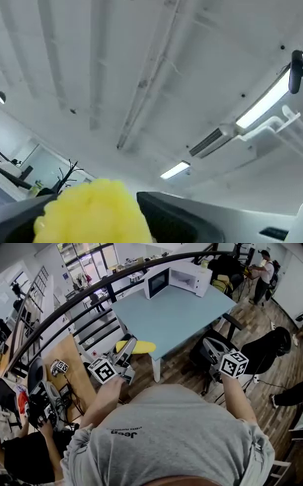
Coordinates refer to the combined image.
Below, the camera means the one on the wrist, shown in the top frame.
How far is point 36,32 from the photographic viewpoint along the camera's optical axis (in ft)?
8.492

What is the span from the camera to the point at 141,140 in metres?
4.300

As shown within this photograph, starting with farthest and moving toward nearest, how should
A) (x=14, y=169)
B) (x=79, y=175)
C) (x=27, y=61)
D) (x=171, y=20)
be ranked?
(x=79, y=175)
(x=27, y=61)
(x=14, y=169)
(x=171, y=20)

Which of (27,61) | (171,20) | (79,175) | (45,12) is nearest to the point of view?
(171,20)

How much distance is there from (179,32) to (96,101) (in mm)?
2784

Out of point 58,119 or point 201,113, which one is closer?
point 201,113

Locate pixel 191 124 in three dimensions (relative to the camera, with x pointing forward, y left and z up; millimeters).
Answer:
(3155, -822, -49)

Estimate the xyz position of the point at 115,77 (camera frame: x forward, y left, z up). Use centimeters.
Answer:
(307.3, 72.3, 95.3)

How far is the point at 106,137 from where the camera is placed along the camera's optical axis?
16.555ft

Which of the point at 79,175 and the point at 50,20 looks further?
the point at 79,175

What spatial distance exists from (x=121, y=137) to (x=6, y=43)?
469.4 centimetres

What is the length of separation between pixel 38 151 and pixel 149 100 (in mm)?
5227

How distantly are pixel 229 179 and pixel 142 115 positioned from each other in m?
2.535

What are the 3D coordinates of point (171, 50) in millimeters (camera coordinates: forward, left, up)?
(2135, -325, 1012)

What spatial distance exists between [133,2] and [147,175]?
458.1 cm

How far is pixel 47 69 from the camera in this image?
3478 millimetres

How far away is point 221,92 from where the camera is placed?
244.9cm

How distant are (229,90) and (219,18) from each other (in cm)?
106.4

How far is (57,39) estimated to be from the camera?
8.888ft

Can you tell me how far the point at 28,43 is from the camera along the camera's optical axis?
283.8 centimetres

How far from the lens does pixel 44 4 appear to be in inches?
80.37

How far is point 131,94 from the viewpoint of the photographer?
3.291m

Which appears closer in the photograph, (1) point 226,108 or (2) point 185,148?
(1) point 226,108
